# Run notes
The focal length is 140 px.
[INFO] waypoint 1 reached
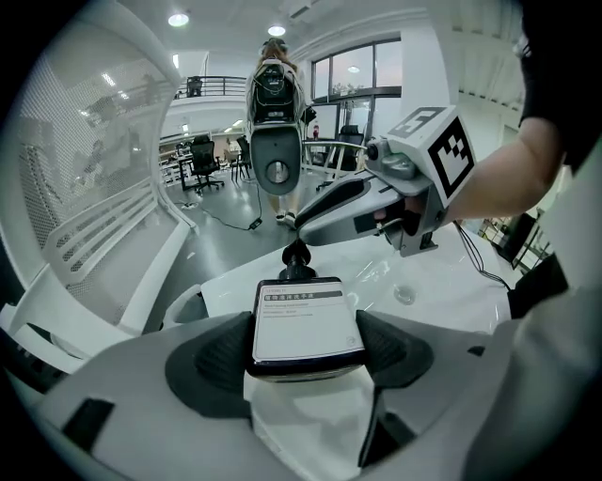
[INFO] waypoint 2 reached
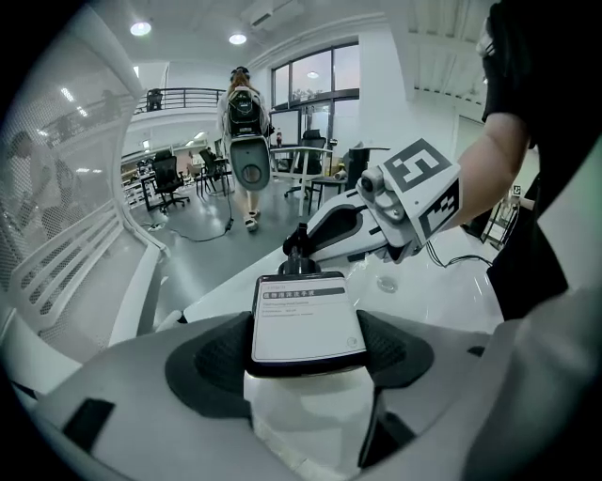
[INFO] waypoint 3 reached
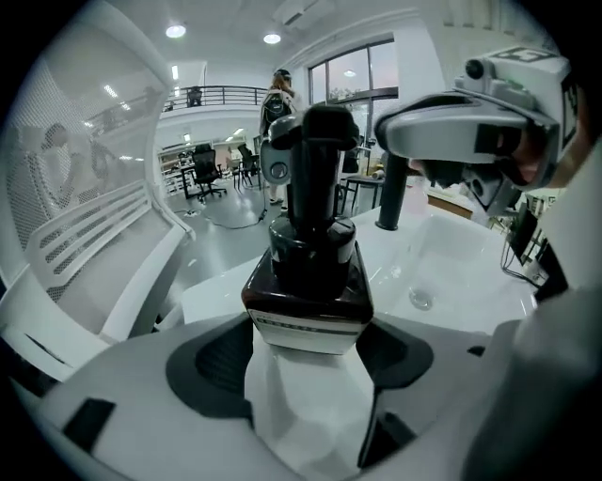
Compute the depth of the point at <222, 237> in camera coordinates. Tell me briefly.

Estimated at 129.3 cm.

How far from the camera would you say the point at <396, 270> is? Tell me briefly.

Around 17.5 cm.

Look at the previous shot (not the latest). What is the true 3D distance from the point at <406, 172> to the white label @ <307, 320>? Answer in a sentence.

They're about 15.4 cm apart.

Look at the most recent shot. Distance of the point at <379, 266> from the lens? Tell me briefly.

Around 17.9 cm.

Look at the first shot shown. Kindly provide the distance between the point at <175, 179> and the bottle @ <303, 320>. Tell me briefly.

Just about 544.3 cm.

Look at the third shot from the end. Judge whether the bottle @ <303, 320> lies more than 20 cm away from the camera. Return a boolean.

false

